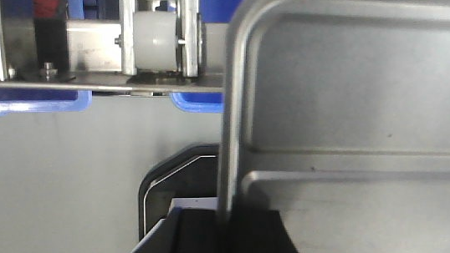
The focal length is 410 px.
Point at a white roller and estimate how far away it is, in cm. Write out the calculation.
Position in the image: (154, 27)
Opposite edges: (155, 12), (155, 69)
Size in pixels = 69 - 12 = 57 px
Actual size ~ 3.2 cm
Depth = focal length * actual size / size in pixels = 410 * 3.2 / 57 = 23.0 cm
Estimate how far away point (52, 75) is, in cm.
23.9
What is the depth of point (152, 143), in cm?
97.5
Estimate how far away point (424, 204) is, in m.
0.145
